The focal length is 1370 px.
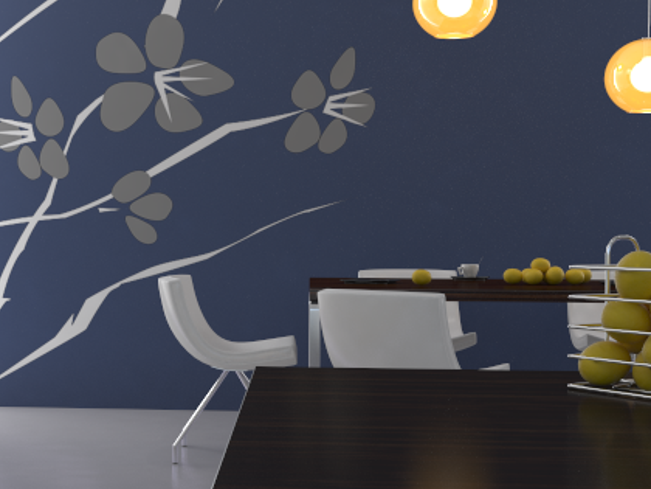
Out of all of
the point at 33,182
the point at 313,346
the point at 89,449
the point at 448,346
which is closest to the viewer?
the point at 448,346

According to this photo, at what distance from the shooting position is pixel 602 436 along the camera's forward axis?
125cm

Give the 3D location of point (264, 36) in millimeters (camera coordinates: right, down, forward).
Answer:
(-339, -1143, 7591)

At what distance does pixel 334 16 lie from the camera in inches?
299

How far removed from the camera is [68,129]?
24.9ft

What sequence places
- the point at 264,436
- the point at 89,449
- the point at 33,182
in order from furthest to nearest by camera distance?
the point at 33,182 → the point at 89,449 → the point at 264,436

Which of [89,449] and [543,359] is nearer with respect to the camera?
[89,449]

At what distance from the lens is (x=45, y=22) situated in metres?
7.57

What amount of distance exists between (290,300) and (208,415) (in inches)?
30.7

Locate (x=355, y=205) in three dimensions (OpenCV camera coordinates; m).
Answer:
(0.16, -0.21, 7.61)

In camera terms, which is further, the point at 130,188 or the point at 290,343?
the point at 130,188

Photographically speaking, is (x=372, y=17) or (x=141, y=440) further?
(x=372, y=17)

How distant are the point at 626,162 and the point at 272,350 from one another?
268 cm

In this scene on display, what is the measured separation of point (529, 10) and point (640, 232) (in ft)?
4.38

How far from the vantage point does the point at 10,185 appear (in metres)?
7.58

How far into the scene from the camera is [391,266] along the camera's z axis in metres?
7.62

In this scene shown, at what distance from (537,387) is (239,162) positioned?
238 inches

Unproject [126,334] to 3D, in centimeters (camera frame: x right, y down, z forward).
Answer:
(-111, 50, 761)

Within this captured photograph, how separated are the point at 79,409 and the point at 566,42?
3.32 metres

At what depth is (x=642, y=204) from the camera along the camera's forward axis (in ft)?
25.0

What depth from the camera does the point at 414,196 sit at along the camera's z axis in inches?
300

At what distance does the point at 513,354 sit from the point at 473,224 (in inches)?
29.1

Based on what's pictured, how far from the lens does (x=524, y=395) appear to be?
155 cm
